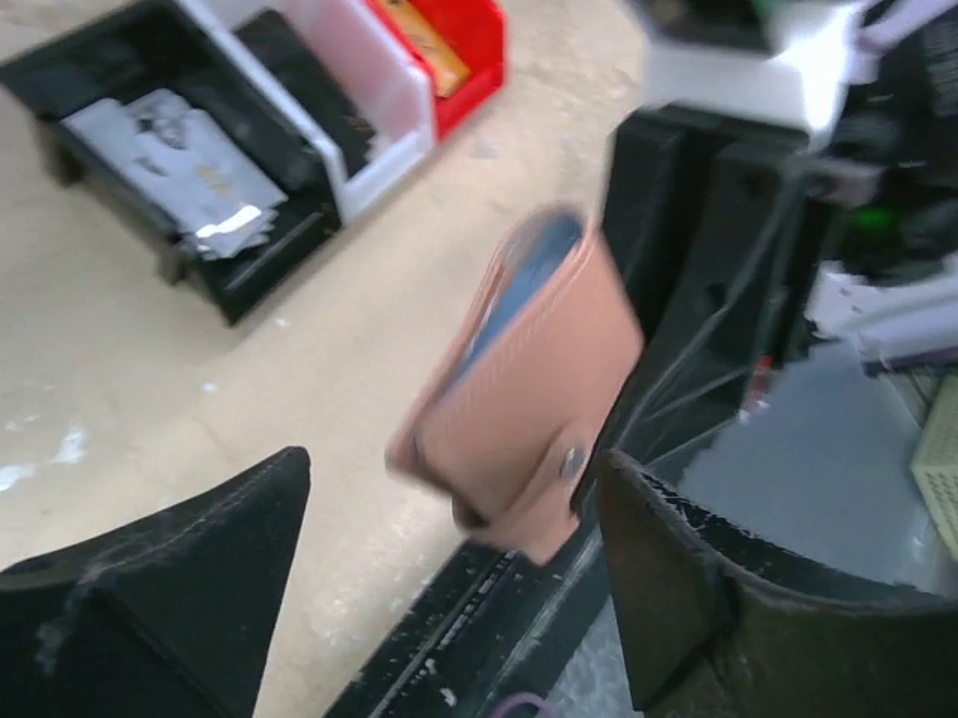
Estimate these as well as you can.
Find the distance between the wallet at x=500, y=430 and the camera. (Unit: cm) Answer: 14.4 cm.
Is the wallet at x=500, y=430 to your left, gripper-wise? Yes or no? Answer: No.
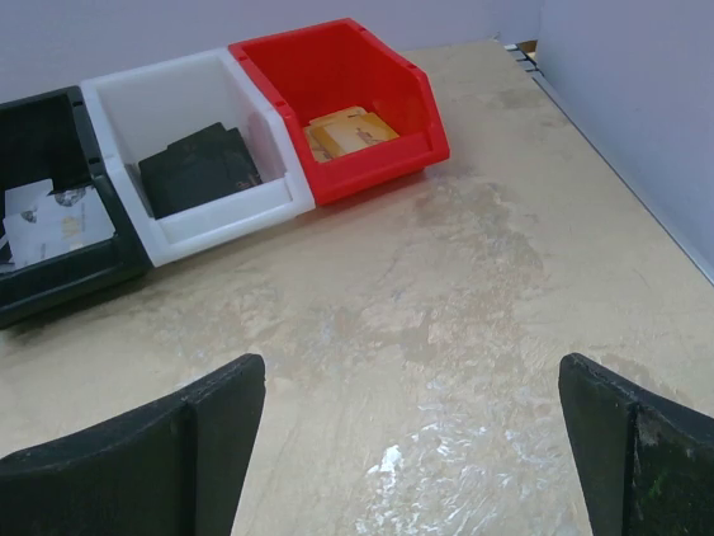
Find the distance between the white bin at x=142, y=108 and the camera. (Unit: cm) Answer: 42.2 cm.
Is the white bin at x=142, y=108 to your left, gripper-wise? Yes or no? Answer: Yes.
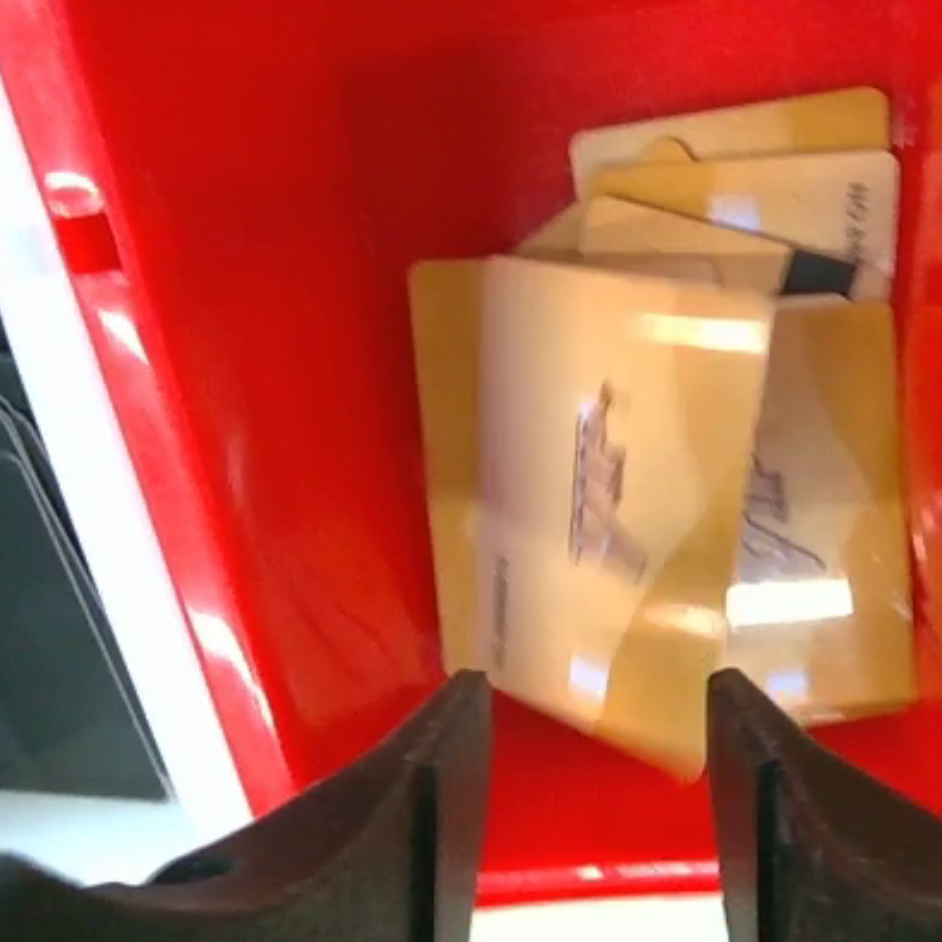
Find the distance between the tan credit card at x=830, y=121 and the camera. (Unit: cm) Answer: 15.7 cm.
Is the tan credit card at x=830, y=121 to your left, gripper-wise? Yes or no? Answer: No.
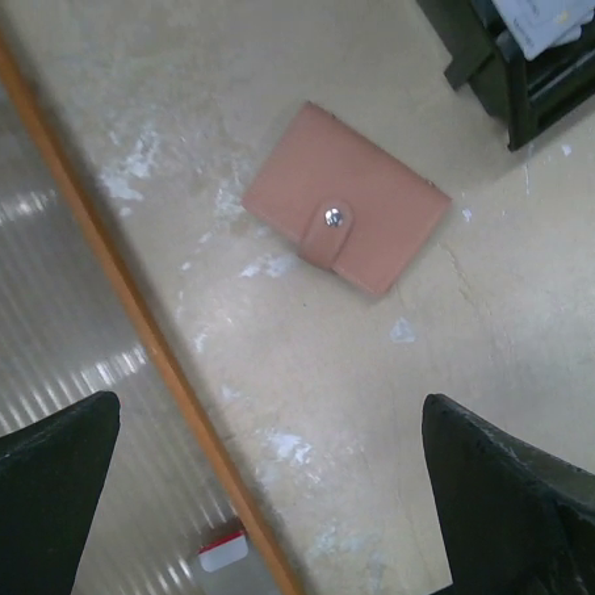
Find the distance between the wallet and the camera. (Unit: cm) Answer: 30.4 cm.
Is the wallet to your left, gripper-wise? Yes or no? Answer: No.
